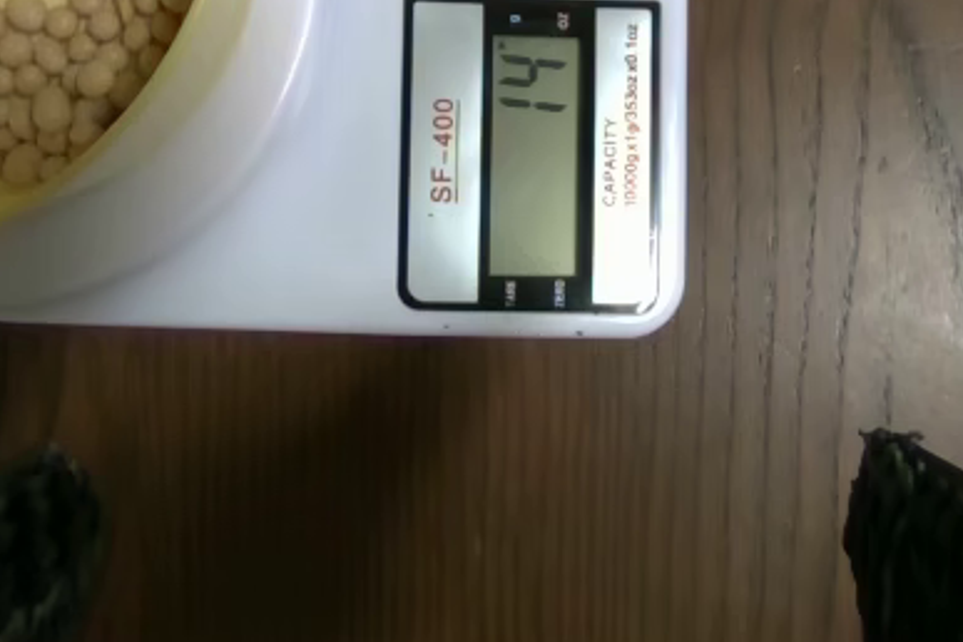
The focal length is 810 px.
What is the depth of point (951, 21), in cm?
18.8
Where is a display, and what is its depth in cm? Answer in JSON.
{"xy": [533, 220], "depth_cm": 17.4}
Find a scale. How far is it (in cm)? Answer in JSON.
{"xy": [416, 177], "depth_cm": 17.4}
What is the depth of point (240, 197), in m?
0.17
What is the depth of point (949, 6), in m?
0.19
